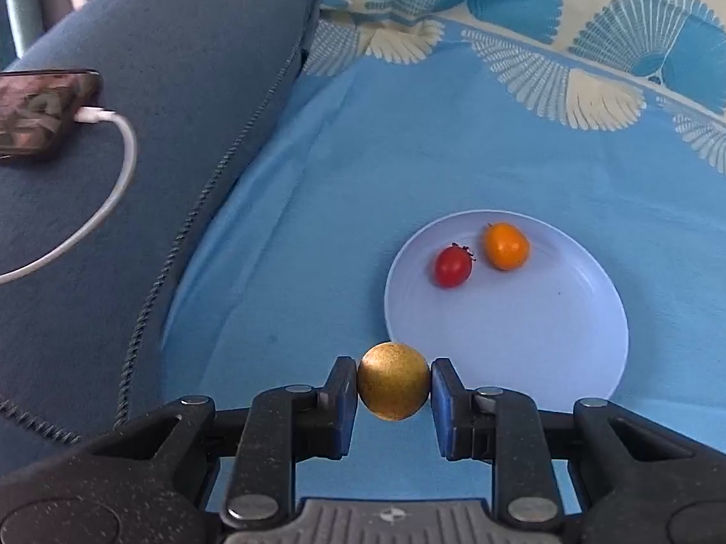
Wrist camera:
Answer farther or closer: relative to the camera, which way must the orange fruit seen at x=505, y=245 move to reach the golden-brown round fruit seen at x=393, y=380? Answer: closer
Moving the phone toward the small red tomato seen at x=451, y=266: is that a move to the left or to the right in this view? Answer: right
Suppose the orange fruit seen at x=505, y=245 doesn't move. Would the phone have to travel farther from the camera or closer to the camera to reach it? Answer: farther
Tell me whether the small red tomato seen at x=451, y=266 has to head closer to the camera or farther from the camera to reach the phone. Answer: closer
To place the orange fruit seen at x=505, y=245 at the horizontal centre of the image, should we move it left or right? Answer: left
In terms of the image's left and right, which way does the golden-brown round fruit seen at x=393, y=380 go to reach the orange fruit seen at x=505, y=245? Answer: right
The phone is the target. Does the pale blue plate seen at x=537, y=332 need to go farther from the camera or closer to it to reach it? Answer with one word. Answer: closer
